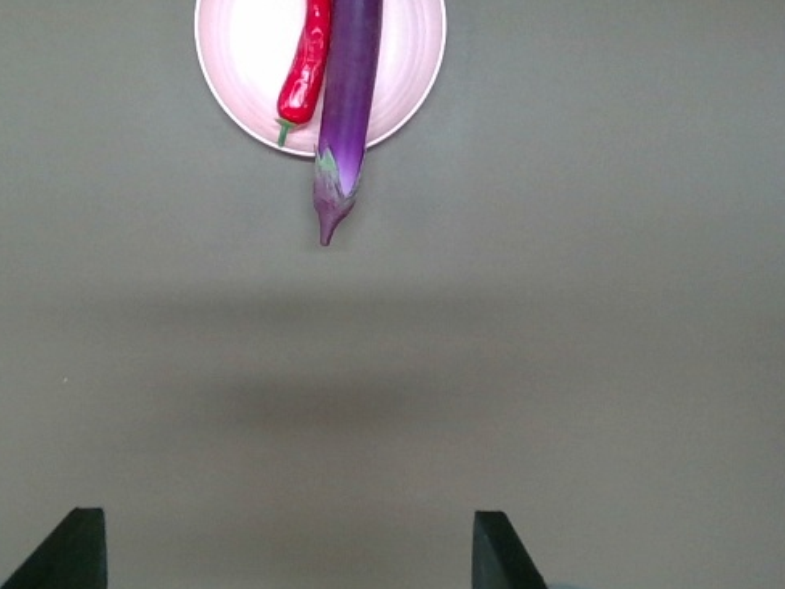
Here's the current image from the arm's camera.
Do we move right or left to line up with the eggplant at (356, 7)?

Right.

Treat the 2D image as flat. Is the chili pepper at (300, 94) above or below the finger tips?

In the 2D image, the chili pepper at (300, 94) is above the finger tips.

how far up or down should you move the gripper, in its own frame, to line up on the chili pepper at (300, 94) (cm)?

Go 18.4 cm up.

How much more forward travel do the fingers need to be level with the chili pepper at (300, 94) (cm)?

34.1 cm forward.

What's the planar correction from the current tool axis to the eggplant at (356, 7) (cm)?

Shift 2.8 cm right and 24.2 cm up.

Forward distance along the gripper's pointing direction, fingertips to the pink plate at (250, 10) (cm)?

36.1 cm more.

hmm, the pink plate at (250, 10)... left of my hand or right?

Hmm, left.

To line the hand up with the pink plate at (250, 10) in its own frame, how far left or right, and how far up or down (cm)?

Shift 5.6 cm left and 25.5 cm up.

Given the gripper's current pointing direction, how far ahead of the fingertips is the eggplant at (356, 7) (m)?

Approx. 0.317 m.

